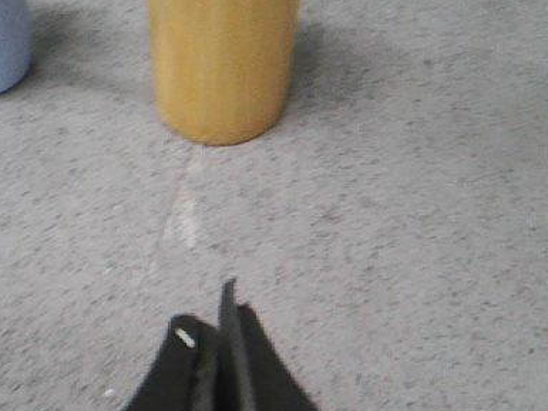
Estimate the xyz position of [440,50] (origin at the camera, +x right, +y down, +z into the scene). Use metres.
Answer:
(0.105, -0.099, 0.458)

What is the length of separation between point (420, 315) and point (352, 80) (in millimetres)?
158

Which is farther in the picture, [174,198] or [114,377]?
[174,198]

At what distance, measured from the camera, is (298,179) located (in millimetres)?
393

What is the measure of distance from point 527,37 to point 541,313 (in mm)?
198

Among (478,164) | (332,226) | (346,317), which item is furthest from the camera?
(478,164)

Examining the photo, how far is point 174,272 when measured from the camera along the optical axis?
14.02 inches

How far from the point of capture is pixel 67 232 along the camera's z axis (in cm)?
36.5

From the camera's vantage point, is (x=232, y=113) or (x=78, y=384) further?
(x=232, y=113)

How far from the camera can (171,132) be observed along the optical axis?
407mm

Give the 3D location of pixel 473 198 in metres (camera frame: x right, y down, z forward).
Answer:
(0.107, -0.004, 0.394)

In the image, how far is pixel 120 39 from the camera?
1.472ft

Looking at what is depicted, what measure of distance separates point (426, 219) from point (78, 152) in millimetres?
196

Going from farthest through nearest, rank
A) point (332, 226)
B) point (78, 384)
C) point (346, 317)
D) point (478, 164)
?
point (478, 164)
point (332, 226)
point (346, 317)
point (78, 384)

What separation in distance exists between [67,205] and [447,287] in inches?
7.96

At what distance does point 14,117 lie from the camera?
40.6 centimetres

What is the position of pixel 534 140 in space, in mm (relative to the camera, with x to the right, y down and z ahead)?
(148, -38, 420)

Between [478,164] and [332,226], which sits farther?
[478,164]

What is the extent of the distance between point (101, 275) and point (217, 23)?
0.454ft

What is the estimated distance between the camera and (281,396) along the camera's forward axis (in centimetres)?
8.7

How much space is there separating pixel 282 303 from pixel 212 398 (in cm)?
26.1

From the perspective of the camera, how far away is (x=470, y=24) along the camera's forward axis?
0.47 metres

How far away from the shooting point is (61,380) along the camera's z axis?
0.32m
